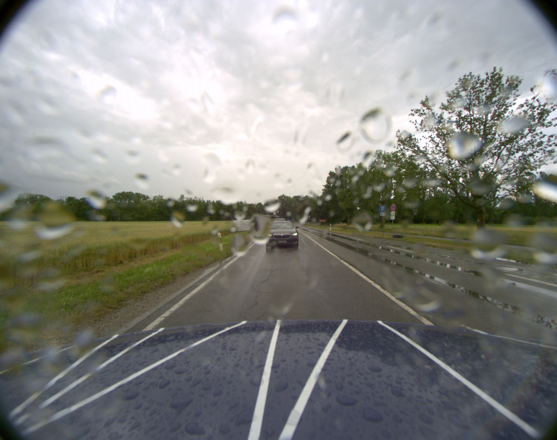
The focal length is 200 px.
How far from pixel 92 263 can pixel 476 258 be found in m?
16.1

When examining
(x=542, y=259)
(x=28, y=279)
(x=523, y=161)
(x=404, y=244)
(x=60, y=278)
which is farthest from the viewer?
(x=523, y=161)

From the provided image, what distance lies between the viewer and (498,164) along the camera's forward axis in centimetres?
1583

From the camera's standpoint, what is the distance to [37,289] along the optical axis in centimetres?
559

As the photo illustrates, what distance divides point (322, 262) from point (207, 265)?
4.25m

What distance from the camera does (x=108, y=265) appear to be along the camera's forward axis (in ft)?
25.7

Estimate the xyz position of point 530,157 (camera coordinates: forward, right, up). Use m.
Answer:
(14.43, 18.55, 4.80)

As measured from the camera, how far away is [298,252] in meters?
9.91

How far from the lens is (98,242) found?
9.86 meters

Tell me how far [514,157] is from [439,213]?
54.1 meters

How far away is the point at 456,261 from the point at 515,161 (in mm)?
15162

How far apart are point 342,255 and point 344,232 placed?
18.6 m

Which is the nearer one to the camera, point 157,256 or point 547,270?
point 547,270

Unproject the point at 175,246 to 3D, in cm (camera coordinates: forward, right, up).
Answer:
(1315, -704, -160)

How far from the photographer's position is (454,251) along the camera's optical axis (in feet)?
36.0

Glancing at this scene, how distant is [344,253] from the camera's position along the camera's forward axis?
9536mm

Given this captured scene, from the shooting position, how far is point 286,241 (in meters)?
10.9

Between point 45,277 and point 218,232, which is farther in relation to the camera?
point 218,232

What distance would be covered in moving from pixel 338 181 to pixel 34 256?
4196 centimetres

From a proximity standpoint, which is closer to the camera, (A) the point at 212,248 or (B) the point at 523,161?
(A) the point at 212,248

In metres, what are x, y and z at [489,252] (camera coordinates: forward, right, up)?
(10.62, 11.40, -1.63)

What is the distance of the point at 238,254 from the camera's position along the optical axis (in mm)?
9871

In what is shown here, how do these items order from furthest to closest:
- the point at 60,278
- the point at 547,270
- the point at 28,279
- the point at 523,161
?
the point at 523,161
the point at 547,270
the point at 60,278
the point at 28,279
